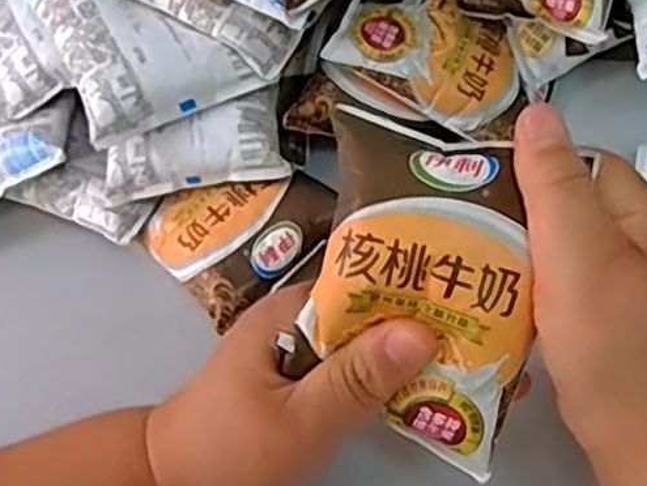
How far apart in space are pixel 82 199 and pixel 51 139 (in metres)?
0.04

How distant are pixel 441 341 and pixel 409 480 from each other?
4.15 inches

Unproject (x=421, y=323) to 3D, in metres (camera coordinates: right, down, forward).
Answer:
(0.034, 0.028, 0.270)

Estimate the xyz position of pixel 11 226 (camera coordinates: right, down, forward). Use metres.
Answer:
(-0.174, -0.008, 0.494)

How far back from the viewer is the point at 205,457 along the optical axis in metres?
0.29

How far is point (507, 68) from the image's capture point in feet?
1.47

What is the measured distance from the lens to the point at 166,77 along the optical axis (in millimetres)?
423

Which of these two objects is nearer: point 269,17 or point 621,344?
point 621,344

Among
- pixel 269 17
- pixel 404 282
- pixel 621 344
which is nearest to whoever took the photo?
pixel 621 344

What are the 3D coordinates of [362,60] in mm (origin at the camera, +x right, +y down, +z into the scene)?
(23, -97, 427)

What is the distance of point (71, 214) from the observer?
0.46 m

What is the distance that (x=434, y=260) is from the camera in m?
0.26

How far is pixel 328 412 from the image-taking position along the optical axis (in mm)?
273

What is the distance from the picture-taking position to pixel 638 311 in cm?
23.8

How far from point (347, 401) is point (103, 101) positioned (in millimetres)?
223

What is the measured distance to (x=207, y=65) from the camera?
425 millimetres

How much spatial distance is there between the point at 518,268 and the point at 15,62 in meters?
0.33

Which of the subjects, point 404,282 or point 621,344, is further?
point 404,282

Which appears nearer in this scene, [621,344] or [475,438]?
[621,344]

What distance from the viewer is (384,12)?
0.44 m

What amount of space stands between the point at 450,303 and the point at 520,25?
252 millimetres

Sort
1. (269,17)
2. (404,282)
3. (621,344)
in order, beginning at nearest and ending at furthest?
(621,344) < (404,282) < (269,17)

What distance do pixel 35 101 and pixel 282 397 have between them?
0.893ft
